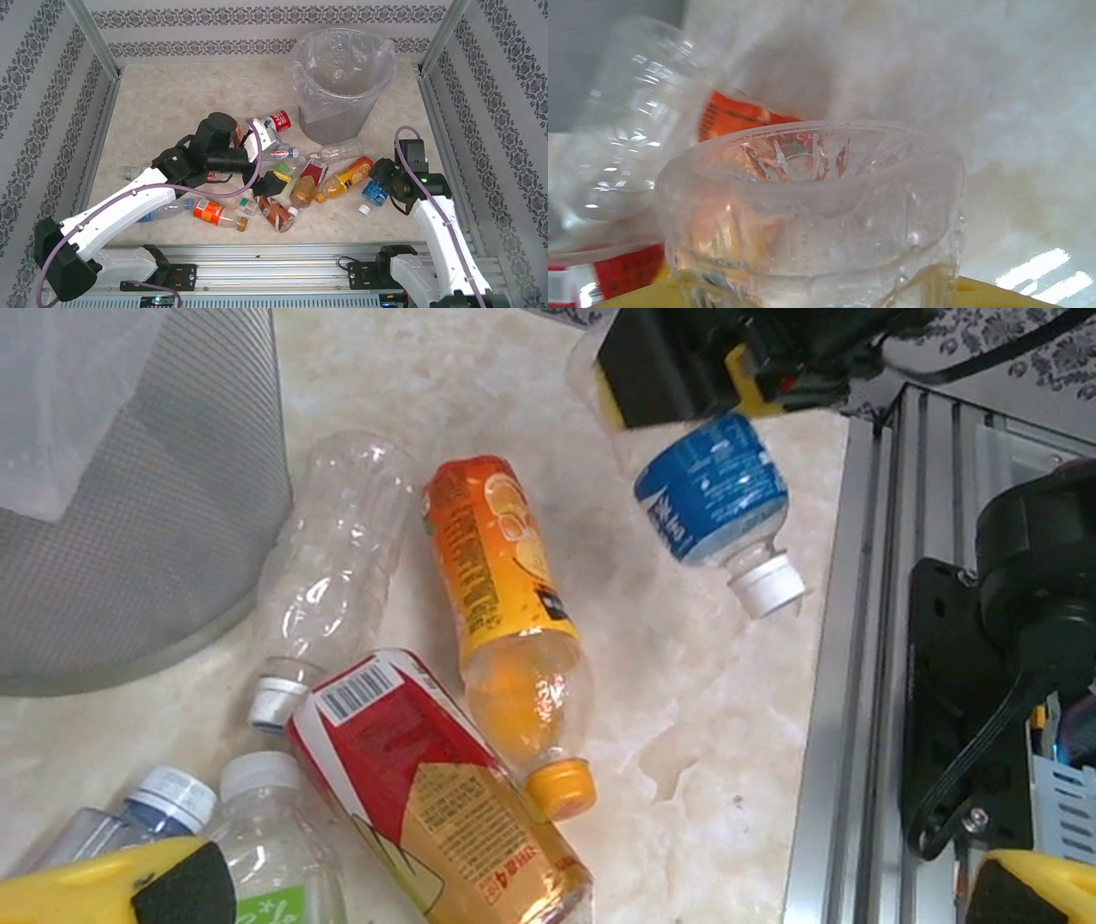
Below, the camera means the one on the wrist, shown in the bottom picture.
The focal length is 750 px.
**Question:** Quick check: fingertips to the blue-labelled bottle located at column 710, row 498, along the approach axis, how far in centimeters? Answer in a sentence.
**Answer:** Moving straight along its axis, the tool tip reaches the level of the blue-labelled bottle located at column 710, row 498 after 24.5 centimeters.

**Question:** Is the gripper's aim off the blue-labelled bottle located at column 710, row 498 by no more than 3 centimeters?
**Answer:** no

